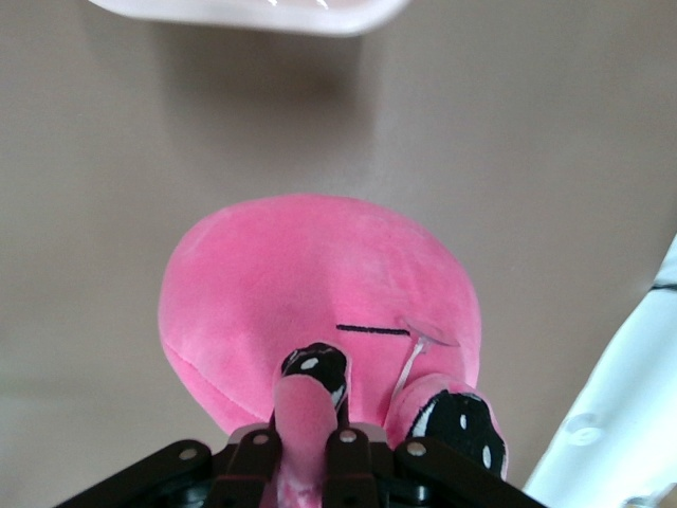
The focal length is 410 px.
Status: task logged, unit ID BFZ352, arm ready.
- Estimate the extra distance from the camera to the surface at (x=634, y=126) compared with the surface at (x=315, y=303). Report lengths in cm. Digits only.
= 26.2
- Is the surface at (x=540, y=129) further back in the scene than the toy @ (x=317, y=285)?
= yes
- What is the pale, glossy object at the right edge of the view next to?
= It is next to the pink plush toy, off to its right.
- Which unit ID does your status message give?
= BFZ352
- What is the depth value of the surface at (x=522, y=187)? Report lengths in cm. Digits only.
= 49.4
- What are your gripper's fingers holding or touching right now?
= They are gripping a slim, stuffed part of a pink plush toy.
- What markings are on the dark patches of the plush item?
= The black patches have small white oval spots on them.
